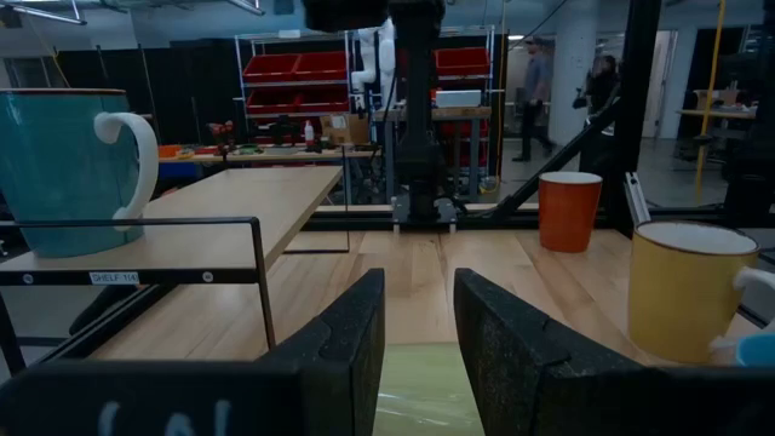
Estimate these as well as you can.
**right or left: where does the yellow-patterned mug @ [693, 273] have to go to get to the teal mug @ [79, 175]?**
left

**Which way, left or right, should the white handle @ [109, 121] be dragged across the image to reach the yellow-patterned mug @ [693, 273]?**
right

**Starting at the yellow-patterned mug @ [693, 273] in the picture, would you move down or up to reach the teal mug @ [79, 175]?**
up

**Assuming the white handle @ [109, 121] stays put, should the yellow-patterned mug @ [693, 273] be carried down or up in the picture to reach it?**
up

